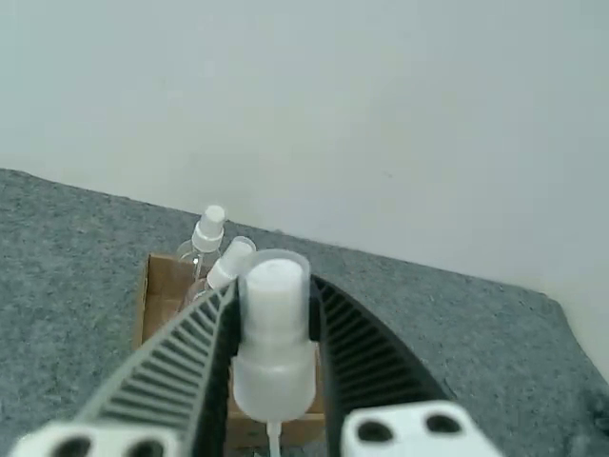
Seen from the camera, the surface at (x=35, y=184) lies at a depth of 0.468m.
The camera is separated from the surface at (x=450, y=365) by 0.535m.
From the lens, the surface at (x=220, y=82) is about 0.440m away.
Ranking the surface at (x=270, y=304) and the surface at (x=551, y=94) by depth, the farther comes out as the surface at (x=551, y=94).
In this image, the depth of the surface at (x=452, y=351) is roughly 0.550m.
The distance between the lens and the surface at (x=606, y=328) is 0.672m.
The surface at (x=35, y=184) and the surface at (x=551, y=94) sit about 0.577m from each other.
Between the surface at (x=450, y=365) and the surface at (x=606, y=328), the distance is 0.324m.
